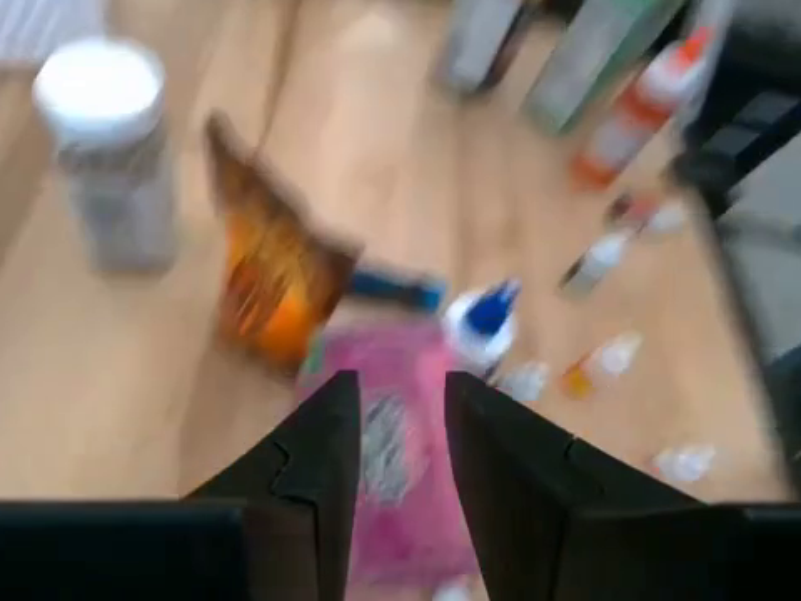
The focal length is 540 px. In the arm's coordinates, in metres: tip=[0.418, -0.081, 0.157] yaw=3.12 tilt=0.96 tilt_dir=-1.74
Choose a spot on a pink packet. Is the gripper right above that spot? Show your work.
Pink packet: pixel (413, 550)
Where the gripper would land: (308, 545)
Gap right in the picture ≈ 0.017 m
Gap up in the picture ≈ -0.019 m
Picture right, in the arm's axes = (cos(yaw), sin(yaw)) = (cos(3.12), sin(3.12)) = (-1.000, 0.022)
Picture up, in the arm's axes = (-sin(yaw), cos(yaw)) = (-0.022, -1.000)
Move = gap right · picture right + gap up · picture up = 0.017 · (-1.000, 0.022) + (-0.019) · (-0.022, -1.000) = (-0.017, 0.019) m
Target = tip + move = (0.418, -0.081) + (-0.017, 0.019) = (0.401, -0.062) m
Length of the move = √((-0.017)² + 0.019²) = 0.025 m
Lined up (within 0.02 m)? 0.025 ≥ 0.02, so no
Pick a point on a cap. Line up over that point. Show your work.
Cap: pixel (488, 316)
Where the gripper would land: (308, 545)
Gap right in the picture ≈ 0.049 m
Gap up in the picture ≈ 0.060 m
Picture right, in the arm's axes = (cos(yaw), sin(yaw)) = (cos(3.12), sin(3.12)) = (-1.000, 0.022)
Picture up, in the arm's axes = (-sin(yaw), cos(yaw)) = (-0.022, -1.000)
Move = gap right · picture right + gap up · picture up = 0.049 · (-1.000, 0.022) + 0.060 · (-0.022, -1.000) = (-0.050, -0.059) m
Target = tip + move = (0.418, -0.081) + (-0.050, -0.059) = (0.368, -0.140) m
Length of the move = √((-0.050)² + (-0.059)²) = 0.077 m
Lined up already (within 0.02 m)? 0.077 ≥ 0.02, so no
